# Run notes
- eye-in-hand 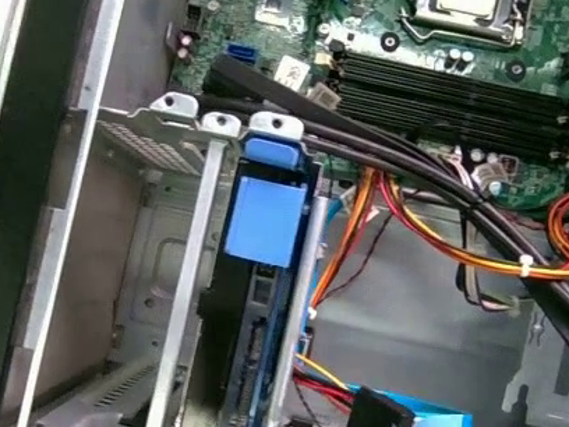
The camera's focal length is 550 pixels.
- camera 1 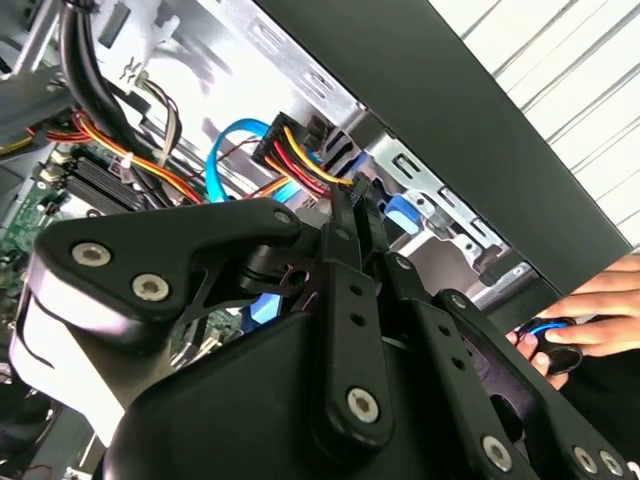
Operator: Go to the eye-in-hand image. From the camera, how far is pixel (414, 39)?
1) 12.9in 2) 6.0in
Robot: 1
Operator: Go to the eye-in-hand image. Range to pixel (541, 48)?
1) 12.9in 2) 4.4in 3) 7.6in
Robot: 1
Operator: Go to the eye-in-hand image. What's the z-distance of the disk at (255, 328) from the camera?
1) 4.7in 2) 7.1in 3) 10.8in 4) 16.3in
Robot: 2
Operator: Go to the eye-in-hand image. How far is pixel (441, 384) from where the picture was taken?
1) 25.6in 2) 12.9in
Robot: 2
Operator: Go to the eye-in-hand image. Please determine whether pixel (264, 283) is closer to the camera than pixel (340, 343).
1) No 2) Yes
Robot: 2
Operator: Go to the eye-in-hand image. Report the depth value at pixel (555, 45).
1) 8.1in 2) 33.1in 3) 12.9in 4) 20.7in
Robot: 3
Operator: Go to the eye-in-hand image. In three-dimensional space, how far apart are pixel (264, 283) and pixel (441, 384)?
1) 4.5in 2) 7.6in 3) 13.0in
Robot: 2
